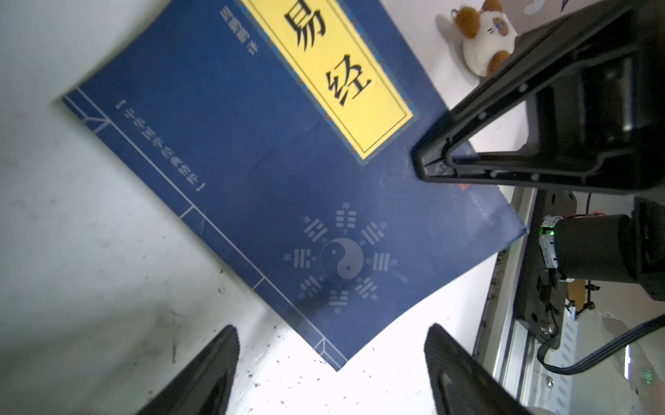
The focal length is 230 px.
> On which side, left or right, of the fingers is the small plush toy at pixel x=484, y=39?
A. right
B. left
A
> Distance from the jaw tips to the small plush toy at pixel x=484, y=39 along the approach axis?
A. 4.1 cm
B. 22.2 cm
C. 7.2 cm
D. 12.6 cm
B
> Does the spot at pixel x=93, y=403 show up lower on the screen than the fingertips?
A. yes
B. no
A
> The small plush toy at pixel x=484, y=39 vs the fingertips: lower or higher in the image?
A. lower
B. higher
B
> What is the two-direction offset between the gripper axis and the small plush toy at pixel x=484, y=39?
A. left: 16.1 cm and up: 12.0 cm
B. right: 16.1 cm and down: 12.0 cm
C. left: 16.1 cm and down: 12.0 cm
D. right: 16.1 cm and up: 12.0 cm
D
